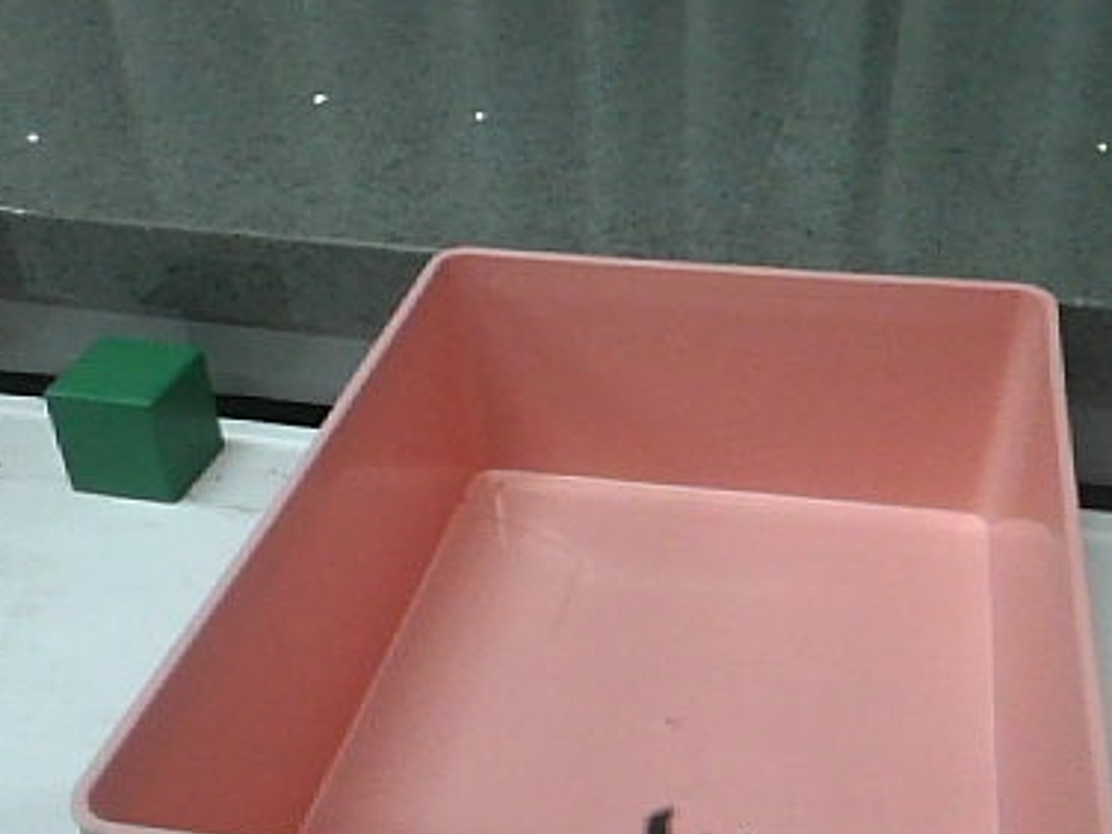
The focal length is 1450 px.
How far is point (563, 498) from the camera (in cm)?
60.5
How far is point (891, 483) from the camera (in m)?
0.593
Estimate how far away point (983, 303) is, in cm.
54.0
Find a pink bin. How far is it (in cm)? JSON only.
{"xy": [634, 536], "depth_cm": 58.5}
